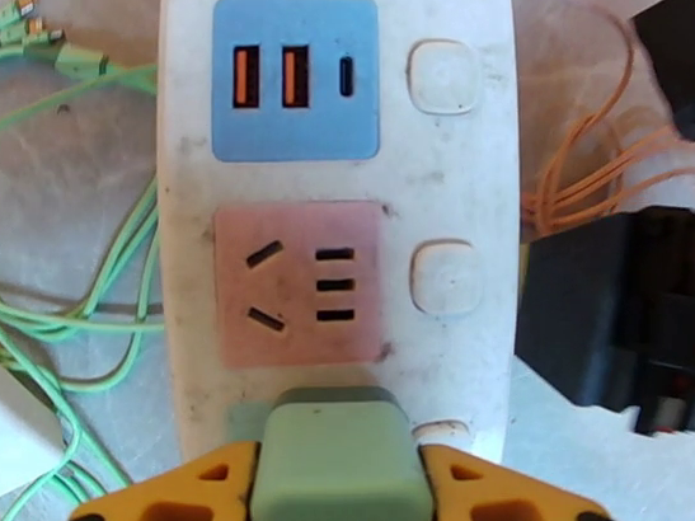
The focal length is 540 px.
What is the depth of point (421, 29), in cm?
10.9
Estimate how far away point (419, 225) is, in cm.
11.0
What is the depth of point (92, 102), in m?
0.203
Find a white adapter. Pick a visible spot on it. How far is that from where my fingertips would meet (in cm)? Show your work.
Where the fingertips would meet: pixel (343, 454), depth: about 9.0 cm
White adapter: pixel (338, 89), depth: about 10.7 cm
Ahead = object depth - fingertip depth = 10.7 - 9.0 = 1.7 cm
Right of the fingertips: about -0.1 cm
Down from the fingertips: about -6.9 cm
Total distance = sqrt(ahead^2 + right^2 + down^2) = sqrt(1.7^2 + (-0.1)^2 + (-6.9)^2) = 7.1 cm
